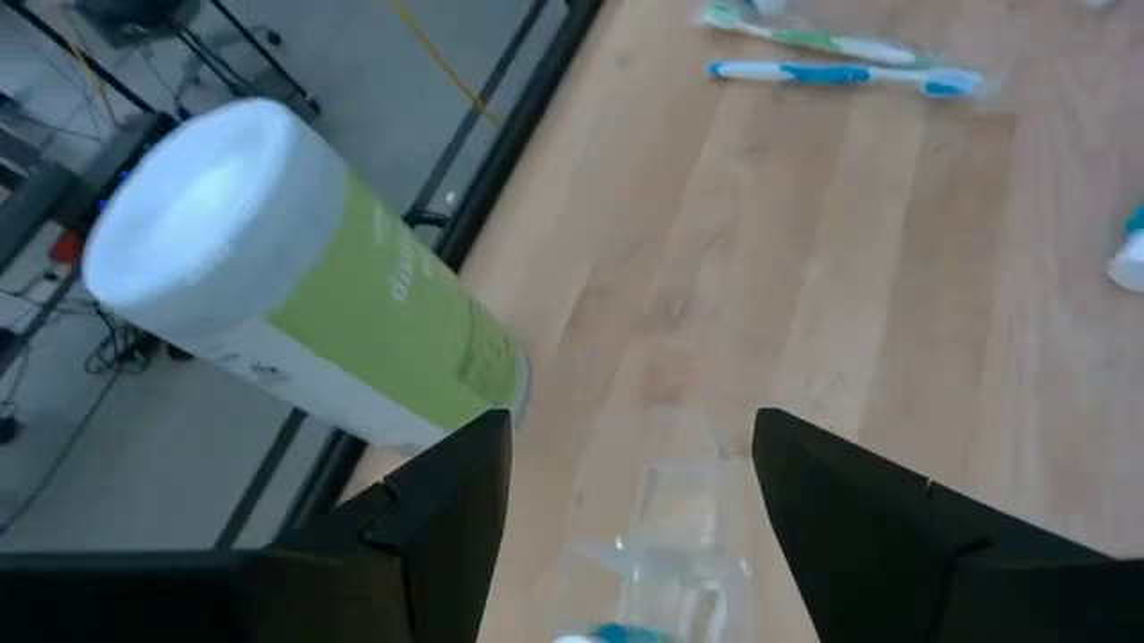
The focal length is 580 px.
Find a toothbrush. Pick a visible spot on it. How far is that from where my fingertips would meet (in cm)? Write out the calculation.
Where the fingertips would meet: pixel (630, 428), depth ≈ 11.0 cm
Toothbrush: pixel (942, 81), depth ≈ 35.8 cm
Forward = object depth − fingertip depth = 35.8 − 11.0 = 24.8 cm
Right of the fingertips ≈ 21.9 cm
Down from the fingertips ≈ -17.3 cm
Total distance = √(forward² + right² + down²) = √(24.8² + 21.9² + (-17.3)²) = 37.3 cm
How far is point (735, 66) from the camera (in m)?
0.44
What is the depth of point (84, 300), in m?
2.22
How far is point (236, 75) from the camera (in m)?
2.83
